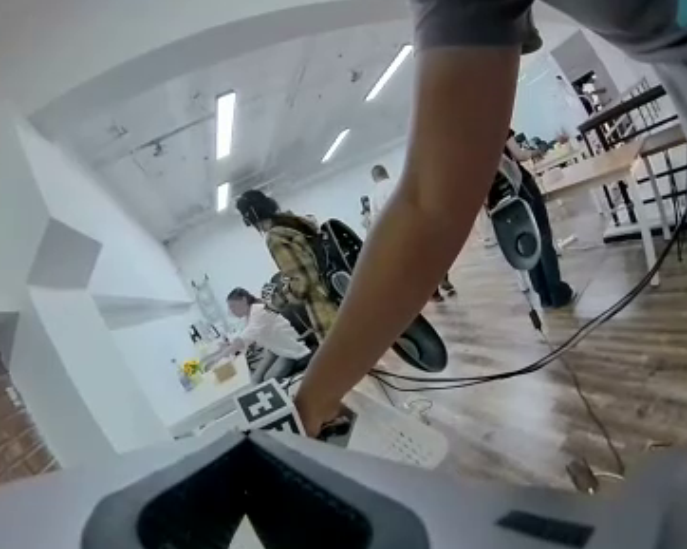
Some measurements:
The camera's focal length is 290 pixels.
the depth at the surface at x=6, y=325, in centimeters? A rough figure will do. 44 cm
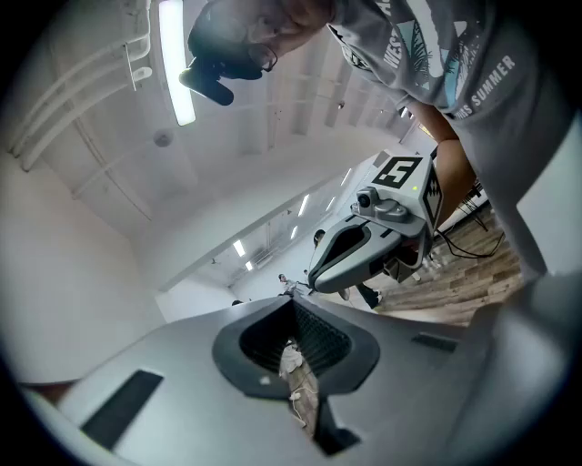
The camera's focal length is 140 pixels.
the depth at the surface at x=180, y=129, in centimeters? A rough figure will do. 128 cm
